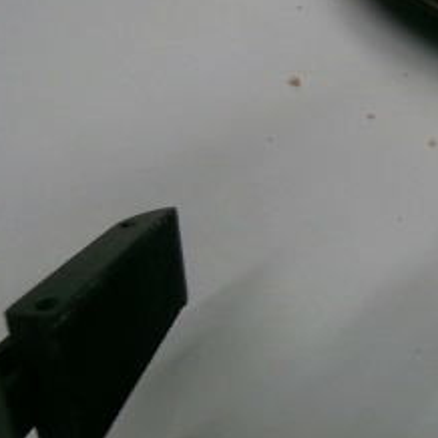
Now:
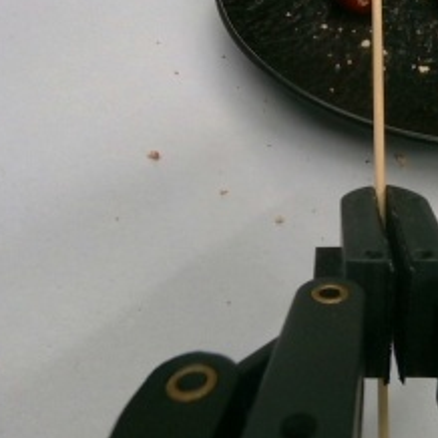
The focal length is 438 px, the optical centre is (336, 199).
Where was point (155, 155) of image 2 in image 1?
[295, 82]
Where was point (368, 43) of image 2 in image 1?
out of view
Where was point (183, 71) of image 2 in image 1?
[305, 6]
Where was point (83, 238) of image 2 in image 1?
[240, 156]
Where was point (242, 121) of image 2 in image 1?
[374, 52]
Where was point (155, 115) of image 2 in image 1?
[287, 46]
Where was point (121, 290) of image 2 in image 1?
[288, 205]
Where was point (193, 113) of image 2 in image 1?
[324, 44]
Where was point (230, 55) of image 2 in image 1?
out of view
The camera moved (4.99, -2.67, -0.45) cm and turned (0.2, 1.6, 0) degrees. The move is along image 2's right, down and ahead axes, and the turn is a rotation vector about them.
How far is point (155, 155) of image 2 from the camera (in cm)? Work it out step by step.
Match in image 1: (295, 82)
Lens distortion: small
Corrected for the turn = (295, 82) rotated by (-0.2, -1.6, 0) degrees = (283, 83)
Disparity in x = 283 − 155 = 128 px
Pixels from centre = 283 − 336 = -53 px
Depth = (focal length × move right − pixels from centre × move ahead) / disparity = (438 × 4.99 − (-53) × (-0.45)) / 128 = (2185.62 − 23.85) / 128 = 2161.77 / 128 = 16.9 cm
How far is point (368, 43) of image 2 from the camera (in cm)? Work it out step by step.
Match in image 1: out of view, so can't triangulate
Estimated depth ≈ 20.5 cm
